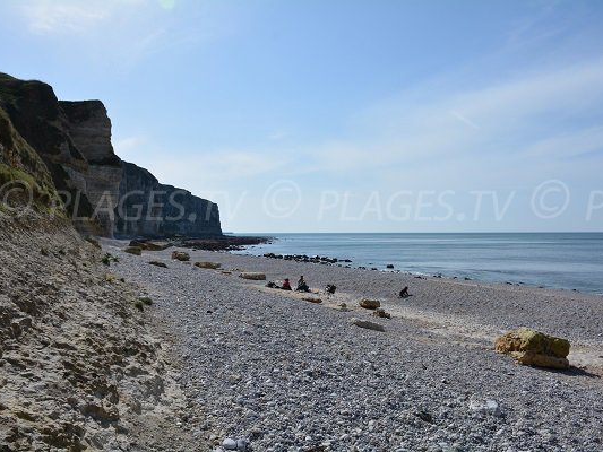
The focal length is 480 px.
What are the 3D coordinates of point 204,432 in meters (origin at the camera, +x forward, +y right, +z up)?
(8.82, -1.77, -3.76)

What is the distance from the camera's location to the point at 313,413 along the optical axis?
9894 millimetres

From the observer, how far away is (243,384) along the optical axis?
11.1m

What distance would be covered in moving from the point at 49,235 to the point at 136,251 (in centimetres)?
3096

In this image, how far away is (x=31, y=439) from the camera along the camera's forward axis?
20.4 feet

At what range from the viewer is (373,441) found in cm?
897

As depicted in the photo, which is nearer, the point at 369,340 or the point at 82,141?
the point at 369,340

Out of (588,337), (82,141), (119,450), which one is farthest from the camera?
(82,141)

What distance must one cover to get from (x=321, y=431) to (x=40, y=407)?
15.8ft

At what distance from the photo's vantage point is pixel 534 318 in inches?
1285

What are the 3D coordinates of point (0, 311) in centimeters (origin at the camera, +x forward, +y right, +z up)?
(854, -523, -149)

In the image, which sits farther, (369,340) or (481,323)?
(481,323)

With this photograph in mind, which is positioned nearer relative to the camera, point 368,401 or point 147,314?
point 368,401

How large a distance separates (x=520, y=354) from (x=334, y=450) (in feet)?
44.6

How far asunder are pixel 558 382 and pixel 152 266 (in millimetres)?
26976

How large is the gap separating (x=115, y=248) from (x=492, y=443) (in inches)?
1820

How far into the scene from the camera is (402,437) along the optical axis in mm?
9246

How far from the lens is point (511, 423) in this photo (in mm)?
10818

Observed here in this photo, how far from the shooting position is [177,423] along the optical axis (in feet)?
29.5

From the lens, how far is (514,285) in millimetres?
53212

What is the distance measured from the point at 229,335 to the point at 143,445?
7.71 m

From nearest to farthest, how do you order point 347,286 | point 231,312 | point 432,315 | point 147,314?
point 147,314 < point 231,312 < point 432,315 < point 347,286

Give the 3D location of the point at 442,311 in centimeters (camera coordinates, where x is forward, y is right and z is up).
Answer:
(3578, 1059, -639)
